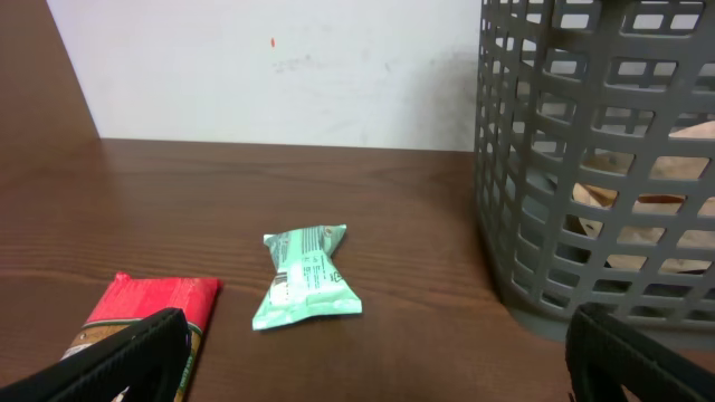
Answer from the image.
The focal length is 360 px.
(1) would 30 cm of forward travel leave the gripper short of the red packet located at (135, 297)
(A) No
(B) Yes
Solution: (A) No
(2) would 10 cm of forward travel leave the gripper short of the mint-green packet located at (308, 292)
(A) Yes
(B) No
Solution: (A) Yes
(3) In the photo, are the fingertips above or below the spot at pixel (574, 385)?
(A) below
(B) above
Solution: (B) above
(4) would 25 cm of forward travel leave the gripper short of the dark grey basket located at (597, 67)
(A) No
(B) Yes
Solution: (A) No
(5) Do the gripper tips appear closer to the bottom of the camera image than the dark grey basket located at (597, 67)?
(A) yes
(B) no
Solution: (A) yes
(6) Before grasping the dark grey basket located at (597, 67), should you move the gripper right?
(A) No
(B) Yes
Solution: (B) Yes
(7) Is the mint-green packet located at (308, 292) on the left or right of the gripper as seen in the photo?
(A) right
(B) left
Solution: (B) left
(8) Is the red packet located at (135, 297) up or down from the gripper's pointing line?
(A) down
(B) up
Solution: (A) down
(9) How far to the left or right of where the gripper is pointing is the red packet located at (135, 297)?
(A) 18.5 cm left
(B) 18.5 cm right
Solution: (A) 18.5 cm left
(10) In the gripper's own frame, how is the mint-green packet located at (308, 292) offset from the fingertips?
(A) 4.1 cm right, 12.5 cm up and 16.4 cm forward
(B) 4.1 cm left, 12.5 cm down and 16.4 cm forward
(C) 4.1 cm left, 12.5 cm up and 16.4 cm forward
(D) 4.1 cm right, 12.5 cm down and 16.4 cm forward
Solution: (B) 4.1 cm left, 12.5 cm down and 16.4 cm forward
